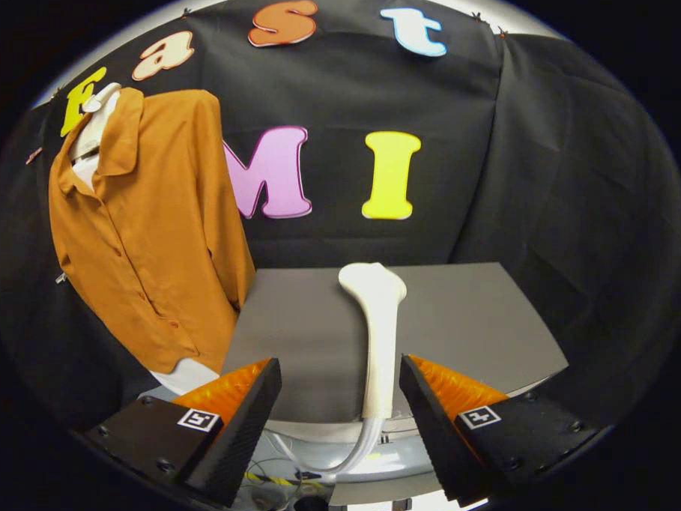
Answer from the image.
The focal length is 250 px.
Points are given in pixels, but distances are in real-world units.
**Question:** From the spot at (421, 420), how far is the spot at (155, 369)? Answer in a sentence.
**Answer:** The spot at (421, 420) and the spot at (155, 369) sit about 59.1 cm from each other.

**Question:** Now determine: the spot at (421, 420) or the spot at (341, 237), which is farther from the camera? Answer in a sentence.
**Answer:** Of the two, the spot at (421, 420) and the spot at (341, 237), the farther is the spot at (341, 237).

**Question:** Is it more than 82 cm from the camera to the spot at (155, 369)? (yes/no)
**Answer:** No.

**Question:** If I'm looking through this camera, how far away is the spot at (309, 167)? Answer in a sentence.
**Answer:** From the viewpoint of this photo, the spot at (309, 167) is 63.7 cm away.

**Question:** What's the depth of the spot at (132, 238) in this frame? Use a full sentence.
**Answer:** The camera's distance to the spot at (132, 238) comes out to 25.4 cm.

**Question:** Compute the norm of the vector from the spot at (175, 221) to the spot at (441, 270). Answer in a sentence.
**Answer:** Taking depth into account, the spot at (175, 221) and the spot at (441, 270) are 45.3 cm apart.

**Question:** What's the spatial distance between the spot at (341, 237) and the spot at (309, 167)? Answer in a sentence.
**Answer:** A string stretched from the spot at (341, 237) to the spot at (309, 167) would measure 27.9 cm.

**Question:** Camera-to-spot at (441, 270) range? Answer in a sentence.
**Answer:** In this image, the depth of the spot at (441, 270) is roughly 44.8 cm.

